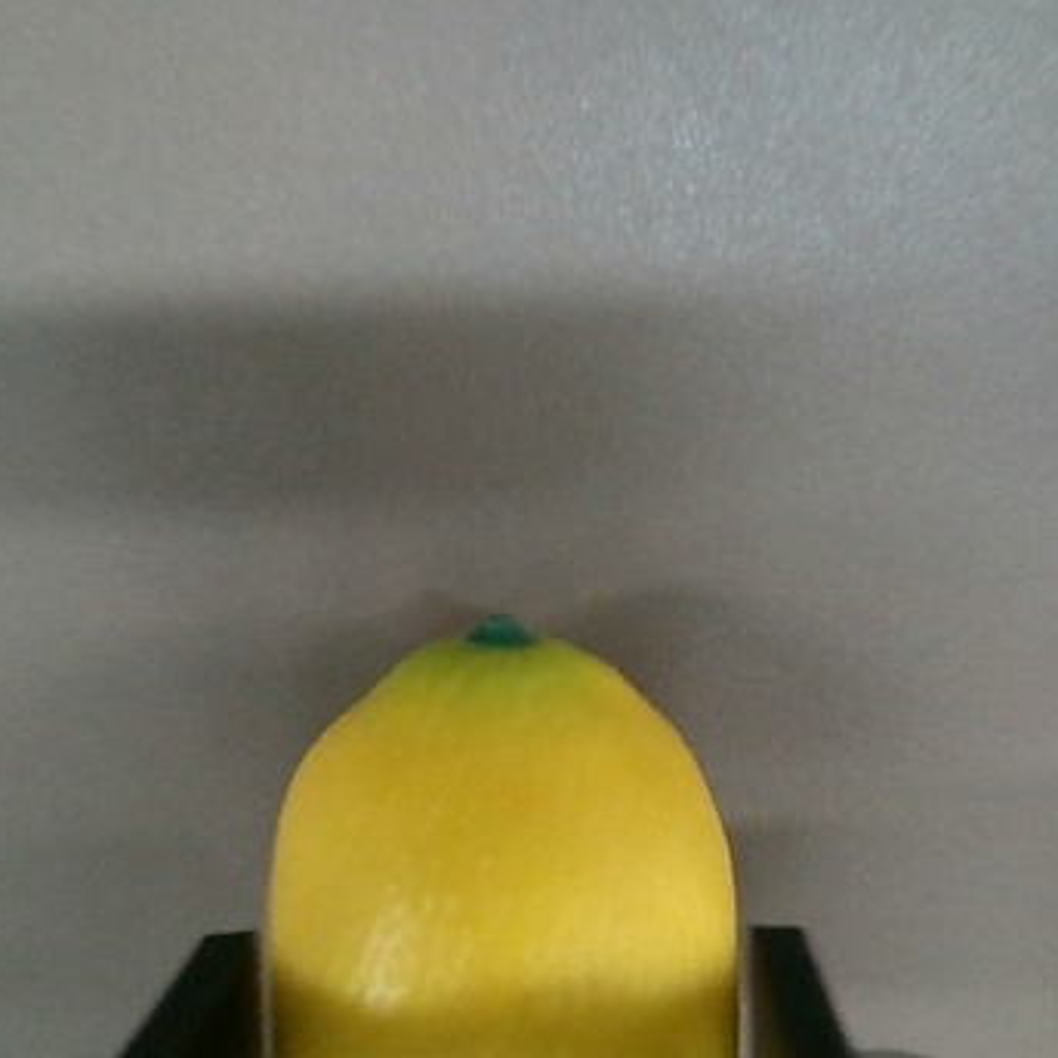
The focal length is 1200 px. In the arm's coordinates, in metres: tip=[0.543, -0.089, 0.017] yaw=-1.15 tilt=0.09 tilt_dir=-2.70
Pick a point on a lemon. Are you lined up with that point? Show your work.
Lemon: pixel (501, 926)
Spot straight below the gripper: (502, 979)
Offset right in the picture ≈ 0.002 m
Offset up in the picture ≈ 0.027 m
Picture right, in the arm's axes = (cos(yaw), sin(yaw)) = (cos(-1.15), sin(-1.15)) = (0.408, -0.913)
Picture up, in the arm's axes = (-sin(yaw), cos(yaw)) = (0.913, 0.408)
Move = offset right · picture right + offset up · picture up = 0.002 · (0.408, -0.913) + 0.027 · (0.913, 0.408) = (0.025, 0.009) m
Goal = tip + move = (0.543, -0.089) + (0.025, 0.009) = (0.568, -0.080) m
Length of the move = √(0.025² + 0.009²) = 0.027 m
Lined up (within 0.02 m)? 0.027 ≥ 0.02, so no
